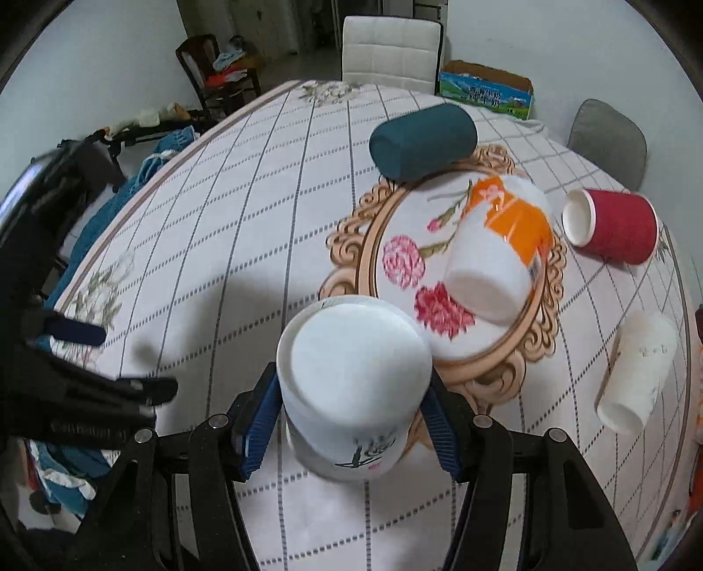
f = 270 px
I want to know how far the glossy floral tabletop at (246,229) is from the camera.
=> The picture puts the glossy floral tabletop at (246,229) at a depth of 0.248 meters.
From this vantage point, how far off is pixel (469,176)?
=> The z-distance from the camera to pixel (469,176) is 0.264 meters.
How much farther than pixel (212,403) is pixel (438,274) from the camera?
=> Pixel (438,274) is farther from the camera than pixel (212,403) by 0.037 meters.
